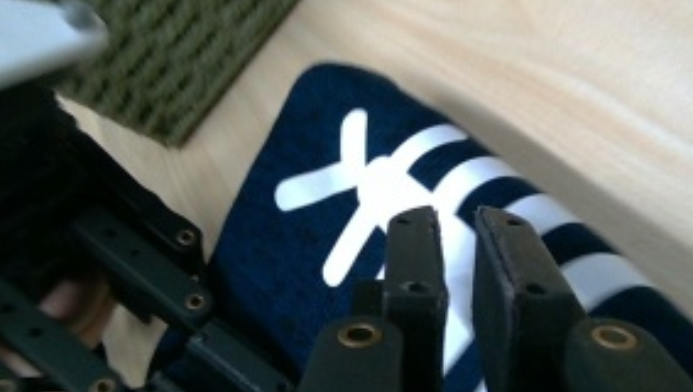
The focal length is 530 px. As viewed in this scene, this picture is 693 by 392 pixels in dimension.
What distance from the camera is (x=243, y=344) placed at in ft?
0.51

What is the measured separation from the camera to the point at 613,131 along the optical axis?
14.5cm

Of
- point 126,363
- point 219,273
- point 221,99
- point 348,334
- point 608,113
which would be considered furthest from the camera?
point 221,99

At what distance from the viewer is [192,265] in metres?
0.18

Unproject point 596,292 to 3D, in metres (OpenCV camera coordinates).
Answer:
(0.043, 0.017, 0.087)

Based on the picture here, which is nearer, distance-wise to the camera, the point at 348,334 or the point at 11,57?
the point at 348,334

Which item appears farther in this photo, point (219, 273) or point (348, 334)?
point (219, 273)

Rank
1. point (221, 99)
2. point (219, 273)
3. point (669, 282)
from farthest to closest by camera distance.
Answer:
point (221, 99) > point (219, 273) > point (669, 282)

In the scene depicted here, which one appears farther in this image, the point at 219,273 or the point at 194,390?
the point at 219,273

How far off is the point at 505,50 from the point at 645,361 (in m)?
0.14

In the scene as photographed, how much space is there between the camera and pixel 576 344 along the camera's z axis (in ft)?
0.21

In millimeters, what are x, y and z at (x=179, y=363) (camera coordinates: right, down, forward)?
(-47, 48, 154)

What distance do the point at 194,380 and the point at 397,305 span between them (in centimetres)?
10.1

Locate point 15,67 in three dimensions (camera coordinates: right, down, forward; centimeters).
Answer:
(-7.3, -2.9, 12.7)

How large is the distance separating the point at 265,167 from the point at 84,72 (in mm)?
144

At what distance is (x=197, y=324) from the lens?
16.0cm

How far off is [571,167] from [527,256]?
82mm

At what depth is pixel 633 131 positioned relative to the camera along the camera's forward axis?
141mm

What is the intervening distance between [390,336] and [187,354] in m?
0.10

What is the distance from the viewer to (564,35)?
16.8 centimetres

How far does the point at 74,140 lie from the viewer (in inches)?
6.99

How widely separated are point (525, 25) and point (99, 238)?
0.15 metres

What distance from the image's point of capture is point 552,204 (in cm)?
10.5
